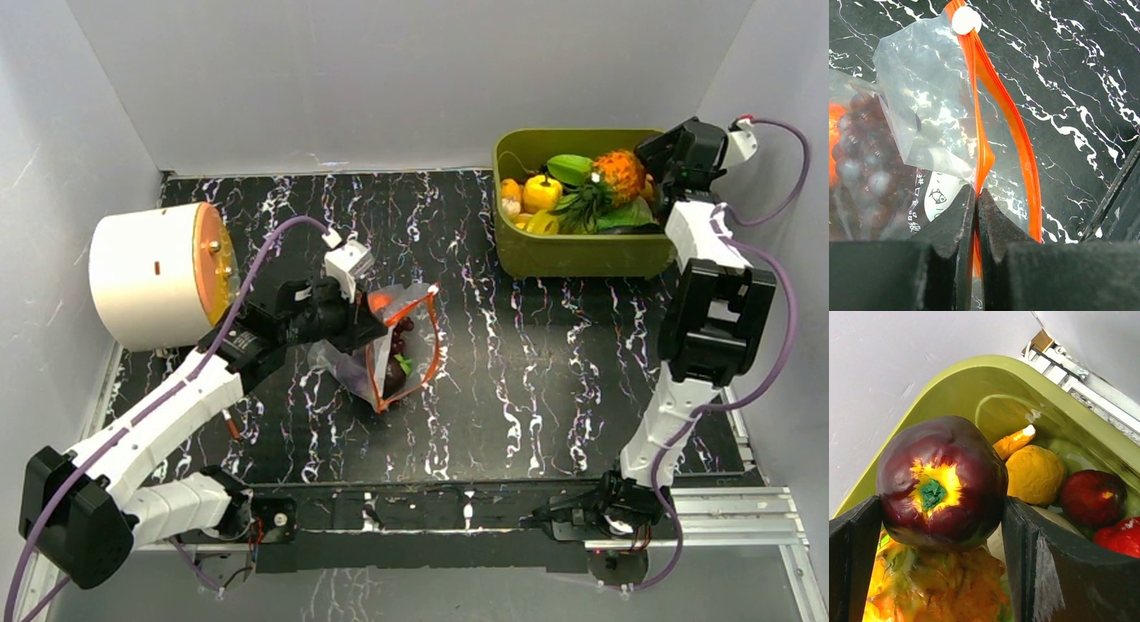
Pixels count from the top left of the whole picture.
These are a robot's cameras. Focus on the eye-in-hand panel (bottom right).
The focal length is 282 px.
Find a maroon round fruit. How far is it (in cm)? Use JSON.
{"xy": [943, 482], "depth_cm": 11.5}
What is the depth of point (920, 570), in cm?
13.3
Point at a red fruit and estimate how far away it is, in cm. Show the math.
Location: (1093, 496)
Endpoints: (1087, 526), (1099, 470)
Size in the image = √((1099 − 1087)² + (526 − 470)²) = 57 px
True size ≈ 4.6 cm
Depth = focal length × true size / size in the image = 282 × 4.6 / 57 = 22.8 cm
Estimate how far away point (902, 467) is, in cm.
11.8
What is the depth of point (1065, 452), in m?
0.273
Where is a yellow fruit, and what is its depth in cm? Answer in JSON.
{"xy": [1036, 472], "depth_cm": 24.1}
